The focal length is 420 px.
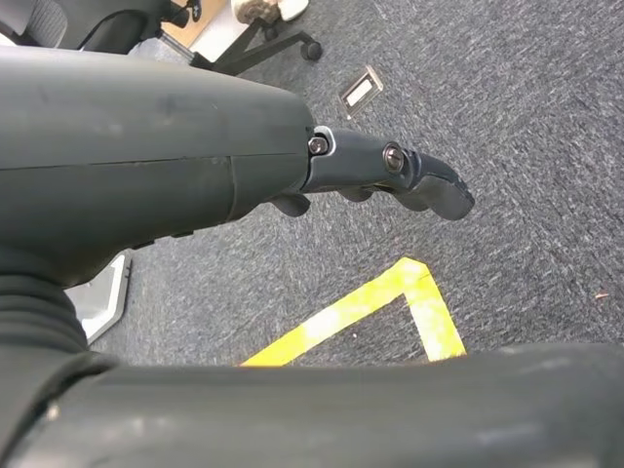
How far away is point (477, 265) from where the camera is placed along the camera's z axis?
0.695 metres

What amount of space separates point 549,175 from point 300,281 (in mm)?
532

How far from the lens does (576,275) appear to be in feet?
1.956

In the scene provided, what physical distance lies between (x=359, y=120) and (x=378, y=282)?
0.386 metres

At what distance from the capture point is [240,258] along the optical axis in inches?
43.38

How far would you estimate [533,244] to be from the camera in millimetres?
645

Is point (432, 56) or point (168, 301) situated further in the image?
point (168, 301)

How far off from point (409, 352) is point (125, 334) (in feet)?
3.347

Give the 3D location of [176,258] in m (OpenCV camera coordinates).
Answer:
(-0.414, 0.076, 1.298)

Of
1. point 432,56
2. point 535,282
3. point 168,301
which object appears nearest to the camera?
point 535,282

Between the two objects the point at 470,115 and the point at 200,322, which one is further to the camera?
the point at 200,322

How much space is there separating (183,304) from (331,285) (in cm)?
52.9

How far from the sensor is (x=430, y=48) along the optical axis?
88.4 centimetres

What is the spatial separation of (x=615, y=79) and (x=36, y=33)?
48.71 inches

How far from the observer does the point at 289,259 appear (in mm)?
984

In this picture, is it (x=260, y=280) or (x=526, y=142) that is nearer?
(x=526, y=142)

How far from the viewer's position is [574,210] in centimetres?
62.0

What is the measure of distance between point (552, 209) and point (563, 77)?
0.231 m

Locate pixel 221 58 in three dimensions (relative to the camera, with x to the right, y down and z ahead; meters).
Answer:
(-0.298, -0.583, 1.387)

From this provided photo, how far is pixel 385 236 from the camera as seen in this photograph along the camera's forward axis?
82.8 centimetres

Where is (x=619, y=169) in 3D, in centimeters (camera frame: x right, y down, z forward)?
(44.7, -9.4, 59.6)

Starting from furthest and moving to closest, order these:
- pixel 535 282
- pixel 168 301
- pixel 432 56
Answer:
1. pixel 168 301
2. pixel 432 56
3. pixel 535 282

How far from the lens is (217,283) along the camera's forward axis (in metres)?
1.134
